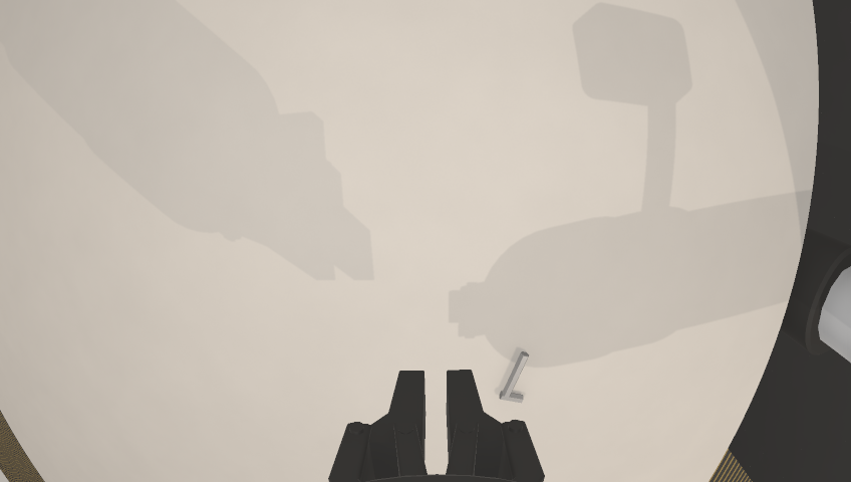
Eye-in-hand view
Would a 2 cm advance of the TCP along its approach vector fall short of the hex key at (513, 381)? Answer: yep
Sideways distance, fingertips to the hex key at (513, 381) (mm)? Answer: Roughly 44 mm to the right.
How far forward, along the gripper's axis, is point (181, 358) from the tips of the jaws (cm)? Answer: Estimated 5.5 cm.
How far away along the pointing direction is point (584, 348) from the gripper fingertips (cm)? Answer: Looks like 5.4 cm.
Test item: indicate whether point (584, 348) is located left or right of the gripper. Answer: Right, no doubt.
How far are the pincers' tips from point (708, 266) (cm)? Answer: My estimate: 17.2 cm.
